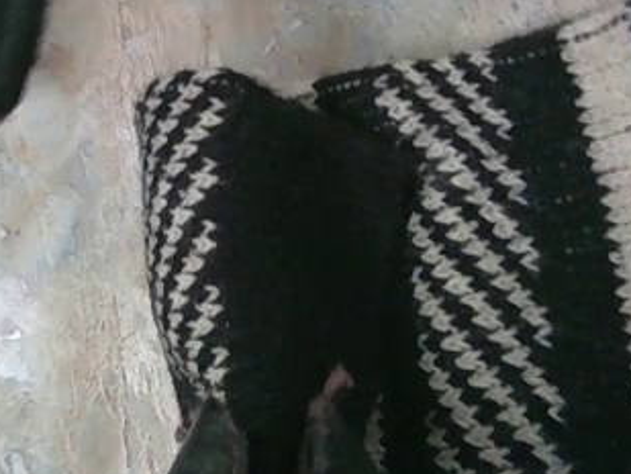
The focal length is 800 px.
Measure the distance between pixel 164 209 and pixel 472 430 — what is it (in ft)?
0.14

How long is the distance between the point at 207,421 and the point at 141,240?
0.183ft

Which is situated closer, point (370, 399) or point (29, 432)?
point (370, 399)

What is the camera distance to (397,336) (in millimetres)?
96

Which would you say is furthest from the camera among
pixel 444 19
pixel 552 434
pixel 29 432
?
pixel 29 432

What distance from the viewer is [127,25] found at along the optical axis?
5.69 inches

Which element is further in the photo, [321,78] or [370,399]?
[321,78]

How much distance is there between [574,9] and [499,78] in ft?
0.06

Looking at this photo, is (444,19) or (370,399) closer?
(370,399)

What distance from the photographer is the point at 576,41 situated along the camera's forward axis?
0.10 meters

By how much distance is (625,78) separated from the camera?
9.0 centimetres

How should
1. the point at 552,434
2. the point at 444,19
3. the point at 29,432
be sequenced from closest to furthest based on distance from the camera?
the point at 552,434 → the point at 444,19 → the point at 29,432

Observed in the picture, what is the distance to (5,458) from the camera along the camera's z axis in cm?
13.8

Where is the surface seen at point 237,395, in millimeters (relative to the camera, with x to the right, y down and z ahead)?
(-8, 16, 82)

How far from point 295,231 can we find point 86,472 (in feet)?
0.21

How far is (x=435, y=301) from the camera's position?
94 mm

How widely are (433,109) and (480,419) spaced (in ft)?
0.12

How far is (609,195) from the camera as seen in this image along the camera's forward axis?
8.8 cm

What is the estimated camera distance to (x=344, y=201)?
0.10 meters

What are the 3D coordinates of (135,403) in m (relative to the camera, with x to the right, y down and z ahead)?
(-0.028, 0.026, 0.127)

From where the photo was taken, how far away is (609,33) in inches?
3.67

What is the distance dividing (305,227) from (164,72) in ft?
0.19

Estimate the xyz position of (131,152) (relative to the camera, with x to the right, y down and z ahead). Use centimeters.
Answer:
(-3.2, -1.5, 13.8)
